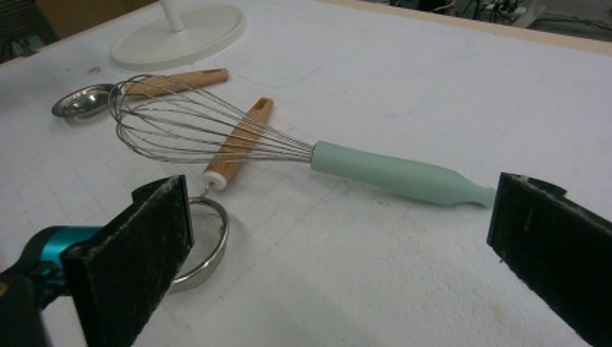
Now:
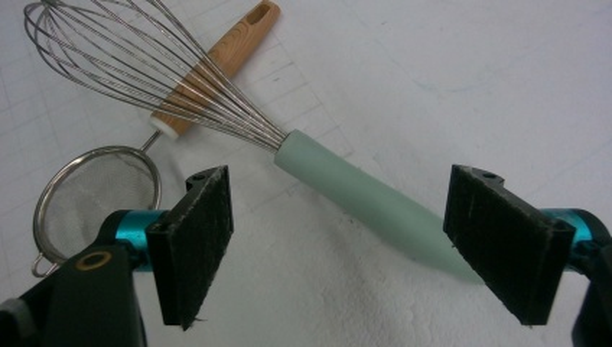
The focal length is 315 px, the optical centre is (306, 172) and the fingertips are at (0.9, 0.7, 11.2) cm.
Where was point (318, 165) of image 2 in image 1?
[345, 157]
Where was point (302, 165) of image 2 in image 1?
[333, 161]
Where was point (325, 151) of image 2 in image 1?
[346, 148]
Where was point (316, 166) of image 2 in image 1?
[344, 159]
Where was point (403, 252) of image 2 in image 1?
[430, 207]
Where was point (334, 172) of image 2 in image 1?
[358, 159]
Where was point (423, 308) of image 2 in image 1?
[464, 239]
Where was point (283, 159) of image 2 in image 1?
[318, 163]
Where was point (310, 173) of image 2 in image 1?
[342, 167]
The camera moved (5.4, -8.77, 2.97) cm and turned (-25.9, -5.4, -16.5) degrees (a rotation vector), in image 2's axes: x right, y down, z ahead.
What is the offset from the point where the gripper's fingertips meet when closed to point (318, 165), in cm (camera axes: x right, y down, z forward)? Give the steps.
Match in image 1: (345, 157)
Lens distortion: small
Corrected for the turn = (345, 157) rotated by (25.9, 5.4, 16.5) degrees = (408, 20)
Shift in y = 20 - 165 = -145 px
Pixels from centre = 20 - 172 = -152 px
Depth = (focal length * move down - pixels from centre * move ahead) / shift = (315 * (-8.77) - (-152) * 2.97) / (-145) = (-2762.55 - (-451.44)) / (-145) = -2311.11 / (-145) = 15.9 cm
Right of the camera = (x - centre x) * depth / focal length = (318 - 306) * 15.9 / 315 = 0.6 cm
Down from the camera = (y - centre y) * depth / focal length = (165 - 172) * 15.9 / 315 = -0.4 cm
Offset = (right, down, depth) - fingertips = (0.6, -0.4, 15.9) - (0.9, 0.7, 11.2) = (-0.3, -1.1, 4.7) cm
Between the fingers? no
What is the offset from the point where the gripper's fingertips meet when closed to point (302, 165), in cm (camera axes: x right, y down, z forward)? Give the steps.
Match in image 1: (333, 161)
Lens distortion: small
Corrected for the turn = (333, 161) rotated by (25.9, 5.4, 16.5) degrees = (393, 21)
Shift in y = 21 - 165 = -144 px
Pixels from centre = 21 - 172 = -151 px
Depth = (focal length * move down - pixels from centre * move ahead) / shift = (315 * (-8.77) - (-151) * 2.97) / (-144) = (-2762.55 - (-448.47)) / (-144) = -2314.08 / (-144) = 16.1 cm
Right of the camera = (x - centre x) * depth / focal length = (302 - 306) * 16.1 / 315 = -0.2 cm
Down from the camera = (y - centre y) * depth / focal length = (165 - 172) * 16.1 / 315 = -0.4 cm
Offset = (right, down, depth) - fingertips = (-0.2, -0.4, 16.1) - (0.9, 0.7, 11.2) = (-1.1, -1.1, 4.9) cm
Between the fingers? no
